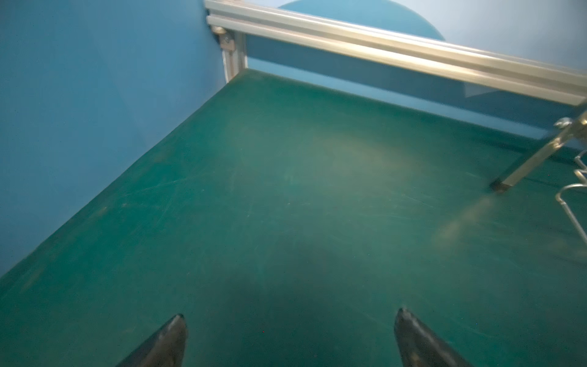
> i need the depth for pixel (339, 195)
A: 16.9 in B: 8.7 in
B
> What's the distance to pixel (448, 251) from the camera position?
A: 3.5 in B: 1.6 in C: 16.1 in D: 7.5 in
D
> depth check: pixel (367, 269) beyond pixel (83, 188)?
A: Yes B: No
B
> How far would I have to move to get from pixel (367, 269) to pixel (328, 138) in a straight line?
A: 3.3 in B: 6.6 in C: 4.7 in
B
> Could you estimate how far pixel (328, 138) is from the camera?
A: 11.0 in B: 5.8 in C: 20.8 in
A
